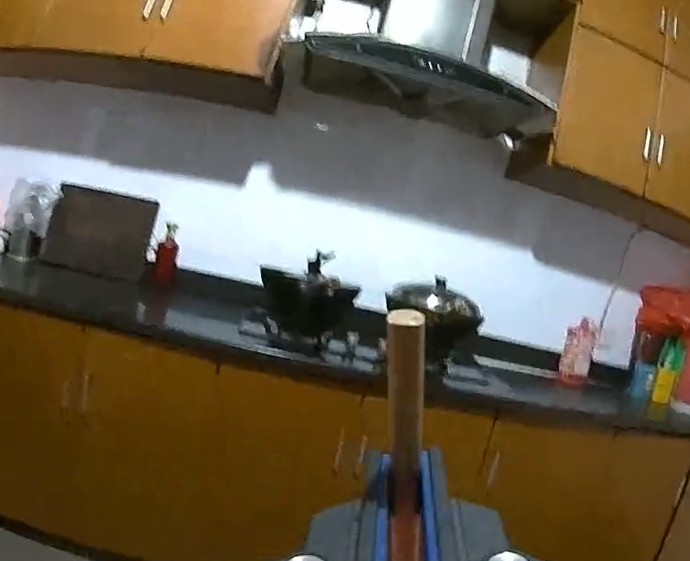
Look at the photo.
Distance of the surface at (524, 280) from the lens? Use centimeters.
It's about 196.6 centimeters away.
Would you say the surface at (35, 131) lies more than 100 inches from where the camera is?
no
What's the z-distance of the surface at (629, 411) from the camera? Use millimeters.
Around 1547 millimeters.
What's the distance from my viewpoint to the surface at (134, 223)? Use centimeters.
180.7 centimeters from the camera.
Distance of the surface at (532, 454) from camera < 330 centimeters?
yes
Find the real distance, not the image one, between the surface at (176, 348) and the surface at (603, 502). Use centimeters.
Around 135.7 centimeters.
